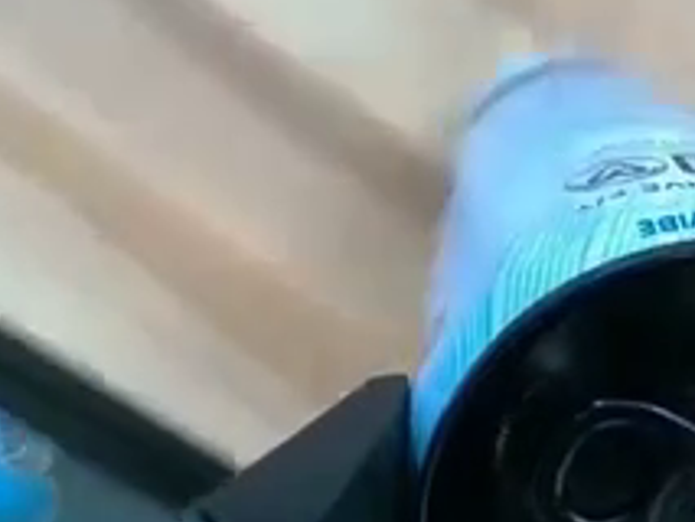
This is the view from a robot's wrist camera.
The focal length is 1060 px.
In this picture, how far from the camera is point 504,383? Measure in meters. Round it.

About 0.09 meters.

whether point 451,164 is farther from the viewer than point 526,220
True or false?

true

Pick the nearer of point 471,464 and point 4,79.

Point 471,464 is closest.

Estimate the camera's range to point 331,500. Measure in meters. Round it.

The depth is 0.08 meters.

